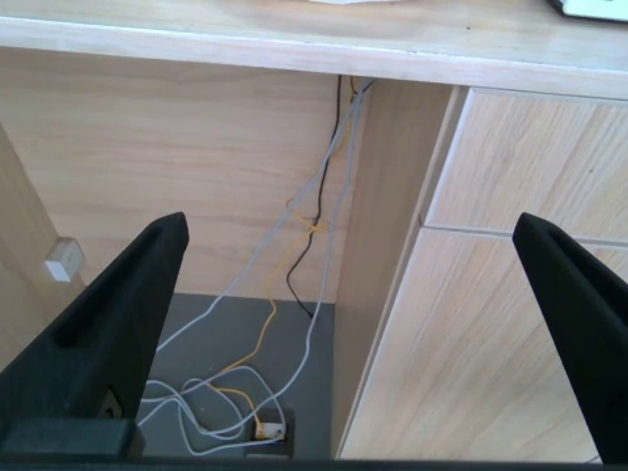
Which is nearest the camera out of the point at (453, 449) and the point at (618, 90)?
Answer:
point at (618, 90)
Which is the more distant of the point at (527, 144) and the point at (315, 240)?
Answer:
point at (315, 240)
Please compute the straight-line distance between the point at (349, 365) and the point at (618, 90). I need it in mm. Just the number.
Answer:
576
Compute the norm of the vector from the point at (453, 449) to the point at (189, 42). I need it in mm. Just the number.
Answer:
732
